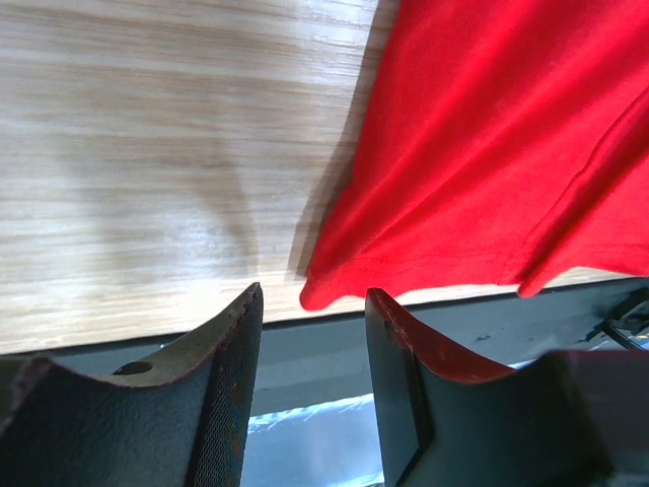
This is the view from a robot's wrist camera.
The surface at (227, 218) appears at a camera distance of 5 inches.
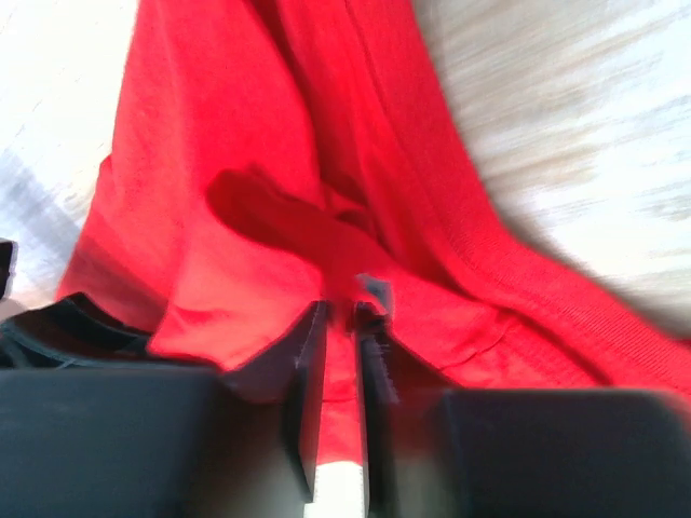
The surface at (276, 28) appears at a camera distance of 5 inches.
